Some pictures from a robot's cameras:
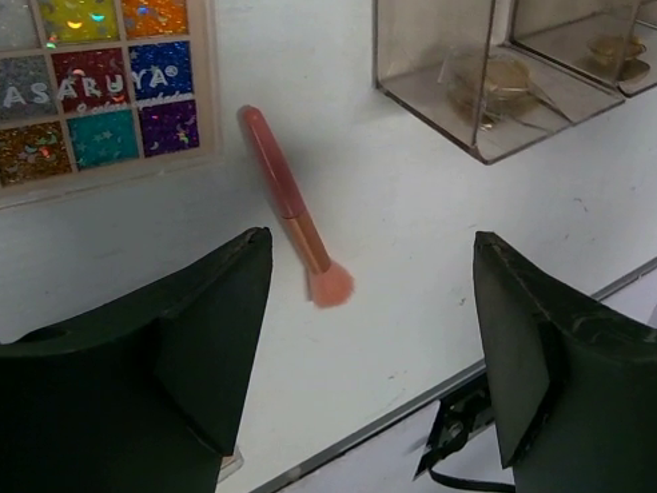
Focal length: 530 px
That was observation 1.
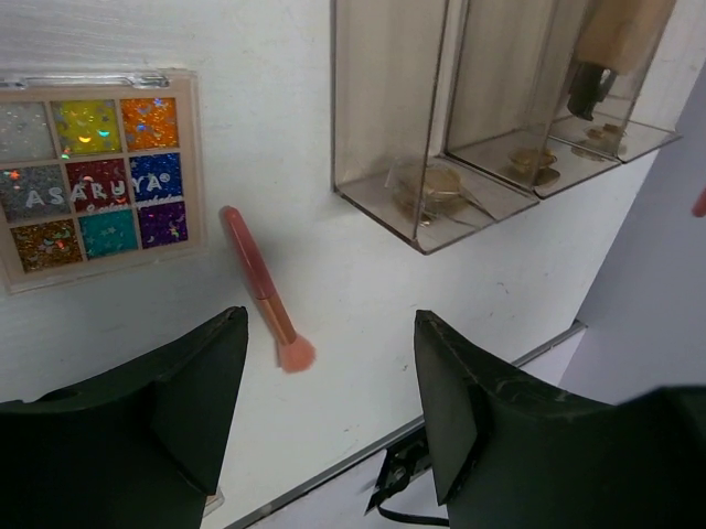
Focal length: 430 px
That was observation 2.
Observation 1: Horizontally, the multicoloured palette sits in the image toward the left.
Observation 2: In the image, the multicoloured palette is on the left.
